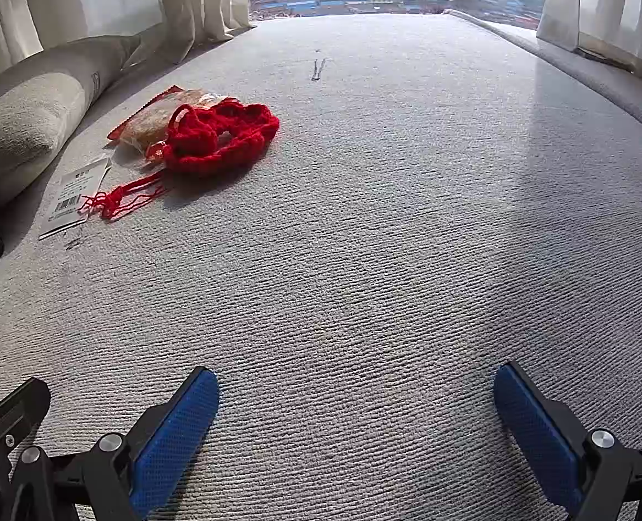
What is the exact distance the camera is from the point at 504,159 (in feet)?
0.61

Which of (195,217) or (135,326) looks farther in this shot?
(195,217)

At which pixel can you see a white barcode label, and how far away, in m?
(75,198), 0.224 m

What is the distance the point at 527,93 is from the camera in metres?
0.26

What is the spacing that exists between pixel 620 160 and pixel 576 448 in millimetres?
260

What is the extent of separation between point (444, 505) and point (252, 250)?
13.1cm

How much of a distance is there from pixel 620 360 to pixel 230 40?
0.66 m

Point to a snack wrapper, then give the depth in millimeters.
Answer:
(163, 117), 248 millimeters

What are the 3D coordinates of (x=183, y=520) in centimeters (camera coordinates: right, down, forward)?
(-5.1, 8.8, 8.4)

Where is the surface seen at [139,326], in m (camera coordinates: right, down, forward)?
(-0.083, 0.028, 0.135)

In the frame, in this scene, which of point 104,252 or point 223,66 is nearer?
point 104,252

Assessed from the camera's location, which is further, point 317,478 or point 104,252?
point 104,252

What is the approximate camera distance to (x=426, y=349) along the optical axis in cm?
11.6

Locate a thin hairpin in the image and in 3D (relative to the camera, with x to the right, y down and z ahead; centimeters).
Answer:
(318,69), at (-0.7, -20.2, 31.8)

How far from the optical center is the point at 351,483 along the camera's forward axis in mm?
89

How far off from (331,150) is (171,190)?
10.4 centimetres

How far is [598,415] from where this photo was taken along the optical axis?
0.09 meters

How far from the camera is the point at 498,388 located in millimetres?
98

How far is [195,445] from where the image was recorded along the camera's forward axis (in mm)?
90

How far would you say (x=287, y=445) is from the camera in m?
0.10
